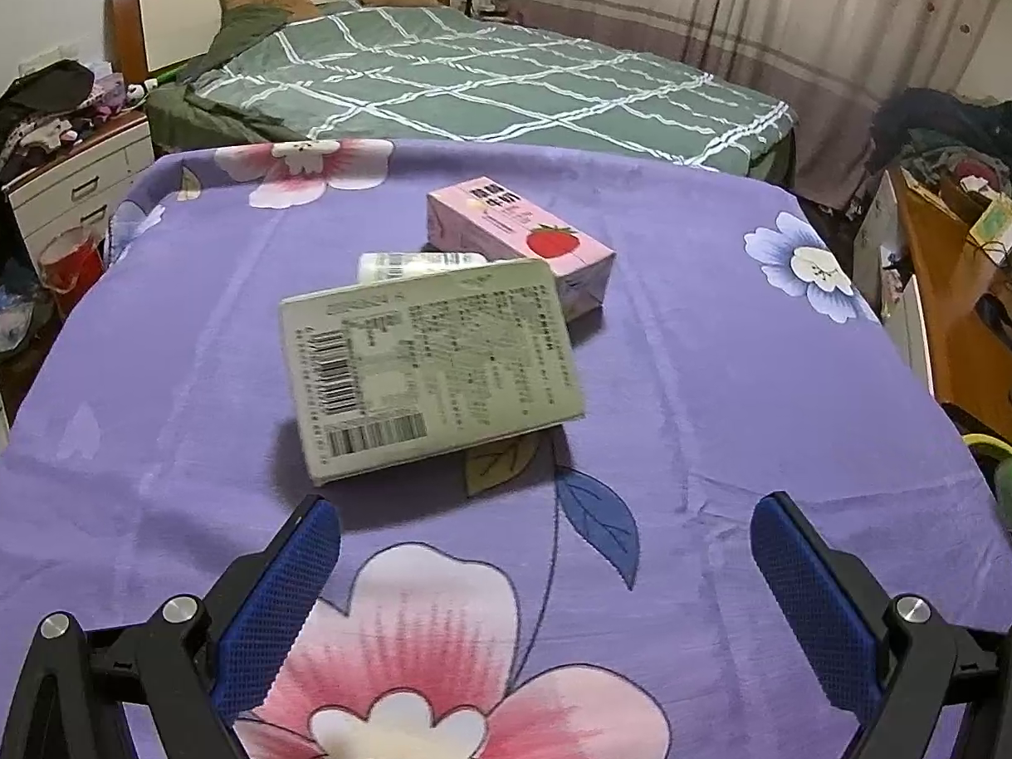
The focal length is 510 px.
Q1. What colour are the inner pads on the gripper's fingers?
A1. The inner pads on the gripper's fingers are blue.

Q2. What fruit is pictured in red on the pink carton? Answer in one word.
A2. Strawberry

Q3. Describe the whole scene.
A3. A black gripper reaches over a flowered cloth that holds a pale printed box, a small carton and a white item partly hidden behind the box. Beyond it is a bed with a patterned cover, in front of a curtain. Cluttered furniture stands on both sides of the room.

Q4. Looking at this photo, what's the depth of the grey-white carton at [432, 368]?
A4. 196 millimeters or so.

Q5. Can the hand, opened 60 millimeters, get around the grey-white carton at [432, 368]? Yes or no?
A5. no

